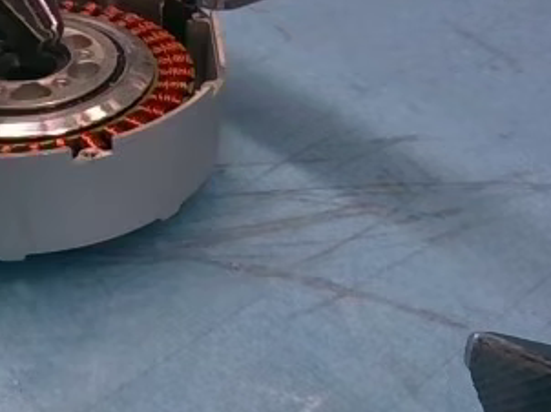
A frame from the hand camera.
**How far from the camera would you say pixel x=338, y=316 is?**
about 15.9 cm

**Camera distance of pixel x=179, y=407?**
about 13.6 cm

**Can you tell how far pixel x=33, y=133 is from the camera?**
about 15.3 cm

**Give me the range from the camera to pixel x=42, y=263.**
about 15.9 cm

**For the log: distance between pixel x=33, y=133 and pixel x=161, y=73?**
about 3.6 cm

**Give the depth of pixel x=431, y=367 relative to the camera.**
about 15.2 cm

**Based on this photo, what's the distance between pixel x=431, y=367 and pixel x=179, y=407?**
about 5.2 cm

